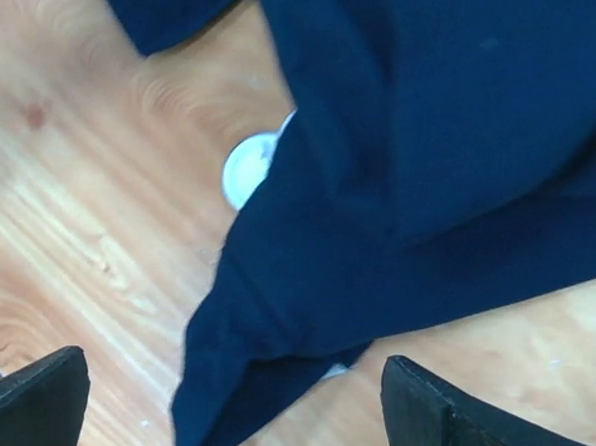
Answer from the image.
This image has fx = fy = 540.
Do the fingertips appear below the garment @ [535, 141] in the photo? Yes.
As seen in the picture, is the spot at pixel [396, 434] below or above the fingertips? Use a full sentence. The spot at pixel [396, 434] appears below the fingertips in the picture.
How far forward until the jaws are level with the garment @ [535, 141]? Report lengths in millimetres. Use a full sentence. Along the tool axis, the garment sits beyond the tool tip by 59mm.
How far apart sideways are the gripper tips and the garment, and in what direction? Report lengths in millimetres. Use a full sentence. The left/right gap between the gripper fingers and the garment measures 91mm right.
